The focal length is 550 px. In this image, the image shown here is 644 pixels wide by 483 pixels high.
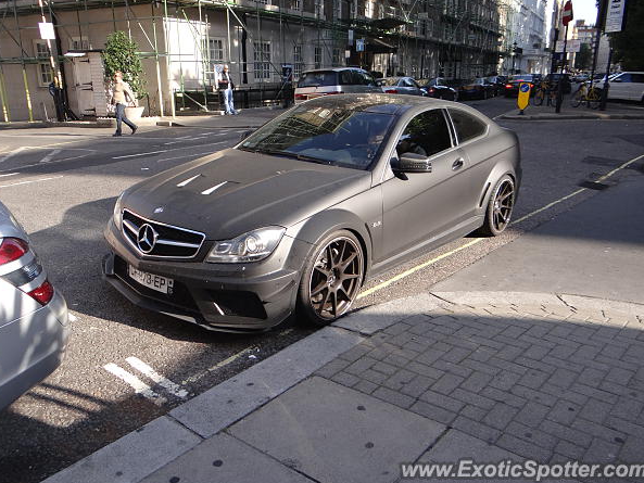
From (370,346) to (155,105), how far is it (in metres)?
21.5

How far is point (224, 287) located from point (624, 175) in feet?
31.3

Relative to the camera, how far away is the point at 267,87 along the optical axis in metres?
27.3

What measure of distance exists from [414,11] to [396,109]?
42.2 m

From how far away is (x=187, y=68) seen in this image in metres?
23.1

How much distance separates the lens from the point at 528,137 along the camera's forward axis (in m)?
16.1

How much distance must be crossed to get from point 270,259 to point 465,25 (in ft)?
196

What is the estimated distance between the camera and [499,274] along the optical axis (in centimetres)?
519

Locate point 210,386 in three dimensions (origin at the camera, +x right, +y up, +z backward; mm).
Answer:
(-659, -857, -3264)

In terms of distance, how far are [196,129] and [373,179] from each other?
1560 centimetres

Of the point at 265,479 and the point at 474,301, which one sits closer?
the point at 265,479

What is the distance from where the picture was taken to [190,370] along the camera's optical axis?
345 cm

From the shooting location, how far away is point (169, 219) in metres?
3.76

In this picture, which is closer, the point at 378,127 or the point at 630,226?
the point at 378,127

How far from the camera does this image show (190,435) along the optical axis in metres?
2.70

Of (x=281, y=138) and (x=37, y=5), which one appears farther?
(x=37, y=5)

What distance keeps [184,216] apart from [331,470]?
6.58ft

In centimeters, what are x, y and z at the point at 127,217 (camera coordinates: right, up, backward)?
(-145, 18, -412)

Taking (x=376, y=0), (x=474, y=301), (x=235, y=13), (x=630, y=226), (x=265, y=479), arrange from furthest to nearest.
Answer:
(x=376, y=0), (x=235, y=13), (x=630, y=226), (x=474, y=301), (x=265, y=479)

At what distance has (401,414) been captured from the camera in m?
2.87

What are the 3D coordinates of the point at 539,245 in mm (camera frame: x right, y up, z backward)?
(2373, -47, -6094)

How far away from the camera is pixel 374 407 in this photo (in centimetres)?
292

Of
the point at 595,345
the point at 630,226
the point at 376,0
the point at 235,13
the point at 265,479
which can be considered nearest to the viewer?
the point at 265,479
